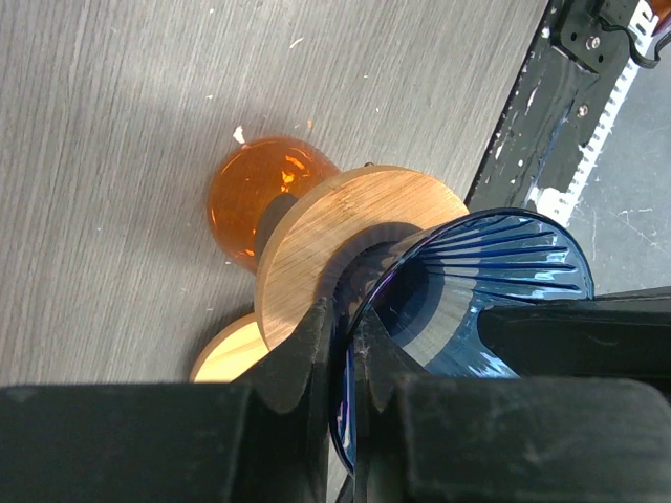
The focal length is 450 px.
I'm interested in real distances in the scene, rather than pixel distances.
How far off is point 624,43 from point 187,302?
0.420 m

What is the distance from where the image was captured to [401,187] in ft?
0.535

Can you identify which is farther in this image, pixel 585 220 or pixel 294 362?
pixel 585 220

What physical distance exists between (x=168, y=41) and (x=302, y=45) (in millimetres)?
77

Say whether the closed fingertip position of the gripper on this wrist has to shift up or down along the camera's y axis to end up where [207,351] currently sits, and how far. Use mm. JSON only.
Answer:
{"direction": "down", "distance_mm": 46}

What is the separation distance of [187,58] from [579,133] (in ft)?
1.096

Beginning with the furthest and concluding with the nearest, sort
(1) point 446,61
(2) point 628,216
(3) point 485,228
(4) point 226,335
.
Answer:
(2) point 628,216 > (1) point 446,61 > (4) point 226,335 > (3) point 485,228

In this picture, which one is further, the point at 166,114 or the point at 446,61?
the point at 446,61

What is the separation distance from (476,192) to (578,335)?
0.247 meters

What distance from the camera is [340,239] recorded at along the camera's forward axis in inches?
6.31

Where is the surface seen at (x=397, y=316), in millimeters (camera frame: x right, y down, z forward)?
(26, 27, 188)

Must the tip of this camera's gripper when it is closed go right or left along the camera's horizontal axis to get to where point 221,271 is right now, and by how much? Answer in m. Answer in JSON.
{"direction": "left", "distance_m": 0.077}

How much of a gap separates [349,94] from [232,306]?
16.3cm

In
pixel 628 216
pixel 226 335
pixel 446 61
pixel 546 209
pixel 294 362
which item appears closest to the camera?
pixel 294 362

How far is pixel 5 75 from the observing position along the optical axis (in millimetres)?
221

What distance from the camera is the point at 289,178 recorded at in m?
0.257

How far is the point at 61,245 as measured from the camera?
0.841 ft

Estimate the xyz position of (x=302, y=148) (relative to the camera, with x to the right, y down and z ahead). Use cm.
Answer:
(-2.0, -6.4, 28.4)

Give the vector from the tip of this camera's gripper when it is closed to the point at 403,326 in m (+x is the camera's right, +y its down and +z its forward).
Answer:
(0.027, 0.012, 0.037)

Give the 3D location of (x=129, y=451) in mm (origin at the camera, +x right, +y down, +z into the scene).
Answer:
(-14, 14, 31)

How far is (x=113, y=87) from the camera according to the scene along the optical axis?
0.242 m

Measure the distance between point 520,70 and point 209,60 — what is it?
0.241 metres

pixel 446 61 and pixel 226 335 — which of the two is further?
pixel 446 61

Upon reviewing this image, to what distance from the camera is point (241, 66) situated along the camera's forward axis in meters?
0.265

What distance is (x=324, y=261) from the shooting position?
0.527 feet

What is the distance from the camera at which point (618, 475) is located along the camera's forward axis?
2.9 cm

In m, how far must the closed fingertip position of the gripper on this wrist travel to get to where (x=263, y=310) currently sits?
0.028
